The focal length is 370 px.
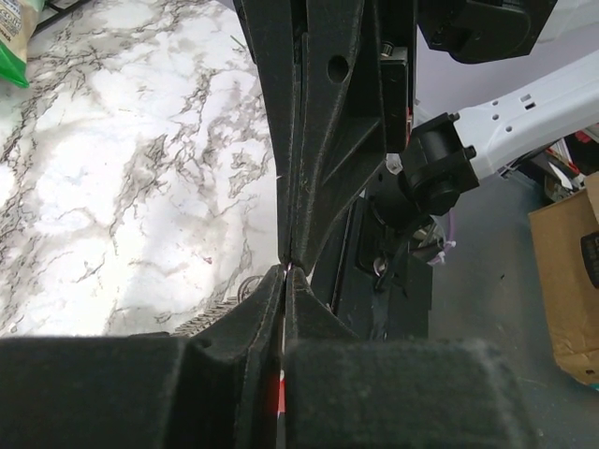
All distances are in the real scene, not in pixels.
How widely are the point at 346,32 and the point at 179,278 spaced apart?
0.876ft

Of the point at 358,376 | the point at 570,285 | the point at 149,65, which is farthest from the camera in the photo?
the point at 570,285

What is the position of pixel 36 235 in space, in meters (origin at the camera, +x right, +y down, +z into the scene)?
(-0.217, 0.005, 0.296)

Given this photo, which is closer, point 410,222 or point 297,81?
point 297,81

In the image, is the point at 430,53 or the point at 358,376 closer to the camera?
the point at 358,376

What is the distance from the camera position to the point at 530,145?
353 millimetres

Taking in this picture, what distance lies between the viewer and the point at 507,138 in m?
0.352

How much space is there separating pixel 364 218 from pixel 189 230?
0.218 meters

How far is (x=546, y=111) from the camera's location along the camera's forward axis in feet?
1.101

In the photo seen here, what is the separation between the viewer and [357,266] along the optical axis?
0.434 m

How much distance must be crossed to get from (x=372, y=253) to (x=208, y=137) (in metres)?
0.237

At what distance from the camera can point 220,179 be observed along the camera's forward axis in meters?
0.406

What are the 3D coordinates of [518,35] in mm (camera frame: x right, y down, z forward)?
(127, -114, 213)

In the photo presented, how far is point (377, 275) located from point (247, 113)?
10.38 inches

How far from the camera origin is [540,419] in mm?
448

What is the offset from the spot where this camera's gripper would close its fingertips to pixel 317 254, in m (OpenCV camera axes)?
(0.013, -0.007, 0.012)

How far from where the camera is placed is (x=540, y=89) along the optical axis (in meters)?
0.345

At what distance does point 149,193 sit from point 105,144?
6.7 cm

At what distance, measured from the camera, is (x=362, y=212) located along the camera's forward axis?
473mm

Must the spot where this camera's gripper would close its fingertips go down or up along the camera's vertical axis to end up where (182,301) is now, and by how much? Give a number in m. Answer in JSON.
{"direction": "down", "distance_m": 0.046}

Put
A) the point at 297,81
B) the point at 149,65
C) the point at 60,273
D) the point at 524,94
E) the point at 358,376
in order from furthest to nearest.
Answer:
the point at 149,65 → the point at 524,94 → the point at 60,273 → the point at 297,81 → the point at 358,376

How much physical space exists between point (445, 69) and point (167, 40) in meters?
0.448

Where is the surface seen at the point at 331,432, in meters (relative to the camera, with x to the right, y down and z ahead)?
(0.002, 0.016, 0.029)

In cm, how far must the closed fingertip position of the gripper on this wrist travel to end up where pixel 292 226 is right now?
2.0

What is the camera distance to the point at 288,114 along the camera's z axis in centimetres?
14.5

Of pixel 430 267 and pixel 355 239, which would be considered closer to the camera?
pixel 355 239

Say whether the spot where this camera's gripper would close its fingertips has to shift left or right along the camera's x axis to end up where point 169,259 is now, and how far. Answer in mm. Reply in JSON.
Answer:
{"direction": "left", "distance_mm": 115}
